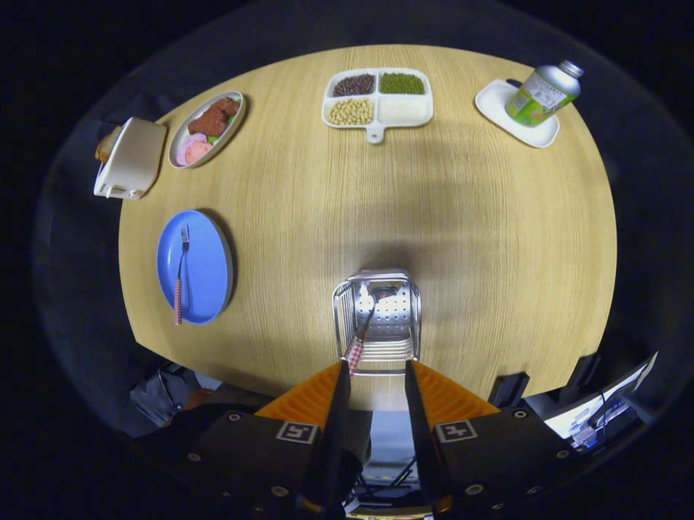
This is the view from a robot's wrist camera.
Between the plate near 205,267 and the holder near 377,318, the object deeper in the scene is the plate.
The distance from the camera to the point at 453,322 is 10.6 inches.
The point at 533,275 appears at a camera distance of 9.4 inches.
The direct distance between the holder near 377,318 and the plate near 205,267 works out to 11.3 inches.
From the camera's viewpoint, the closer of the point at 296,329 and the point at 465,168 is the point at 465,168.
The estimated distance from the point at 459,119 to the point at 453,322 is 12.6 inches.
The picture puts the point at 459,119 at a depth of 9.7 inches.
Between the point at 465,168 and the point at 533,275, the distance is 7.3 inches.
